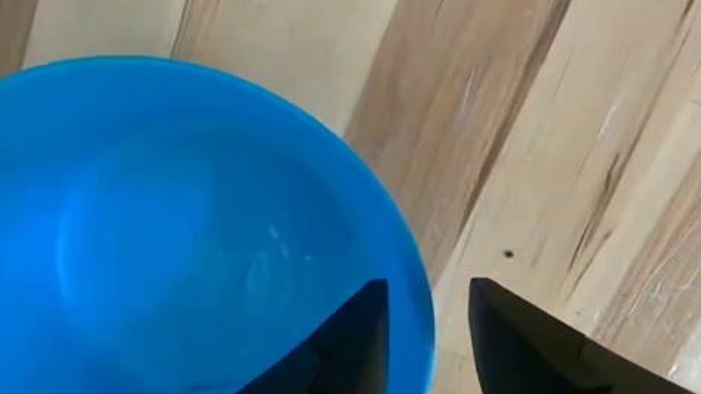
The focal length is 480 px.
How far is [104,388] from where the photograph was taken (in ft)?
0.498

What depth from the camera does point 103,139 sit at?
13.6 centimetres

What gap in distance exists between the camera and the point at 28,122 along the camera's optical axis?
4.54 inches

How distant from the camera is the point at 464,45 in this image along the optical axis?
0.470 ft

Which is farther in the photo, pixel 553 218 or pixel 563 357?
pixel 553 218

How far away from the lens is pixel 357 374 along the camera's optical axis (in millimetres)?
64

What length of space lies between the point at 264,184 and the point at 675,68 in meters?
0.130

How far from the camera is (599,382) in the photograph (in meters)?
0.058

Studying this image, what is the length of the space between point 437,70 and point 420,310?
7.4cm

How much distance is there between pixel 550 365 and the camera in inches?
2.48

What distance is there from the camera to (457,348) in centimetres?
16.3

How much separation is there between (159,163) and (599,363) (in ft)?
0.421

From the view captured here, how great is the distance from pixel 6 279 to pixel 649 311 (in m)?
0.198

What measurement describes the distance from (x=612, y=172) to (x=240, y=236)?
0.393 feet

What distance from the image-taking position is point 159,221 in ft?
0.500

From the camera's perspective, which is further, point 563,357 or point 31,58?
point 31,58

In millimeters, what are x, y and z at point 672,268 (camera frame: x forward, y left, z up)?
(152, -109, -24)

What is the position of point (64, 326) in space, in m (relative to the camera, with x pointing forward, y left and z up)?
(0.151, 0.086, -0.039)

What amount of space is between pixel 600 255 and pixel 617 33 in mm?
70

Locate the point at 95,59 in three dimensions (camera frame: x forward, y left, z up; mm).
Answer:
(102, 51, 28)
